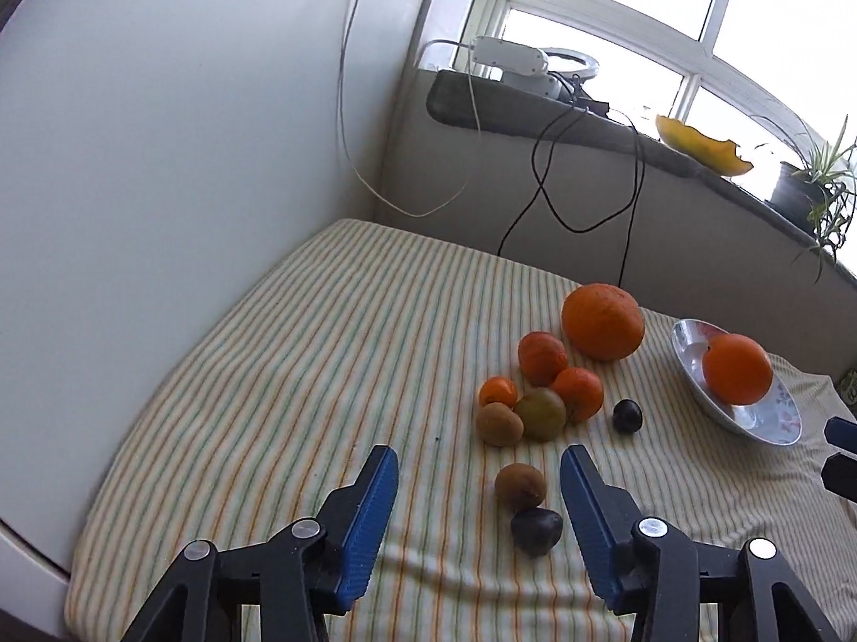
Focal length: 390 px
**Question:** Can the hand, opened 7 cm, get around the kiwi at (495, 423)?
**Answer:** Yes.

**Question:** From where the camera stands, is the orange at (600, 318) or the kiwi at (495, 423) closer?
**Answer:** The kiwi.

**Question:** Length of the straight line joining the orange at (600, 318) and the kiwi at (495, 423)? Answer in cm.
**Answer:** 12.9 cm.

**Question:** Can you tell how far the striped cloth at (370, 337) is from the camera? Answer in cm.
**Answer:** 26.6 cm.

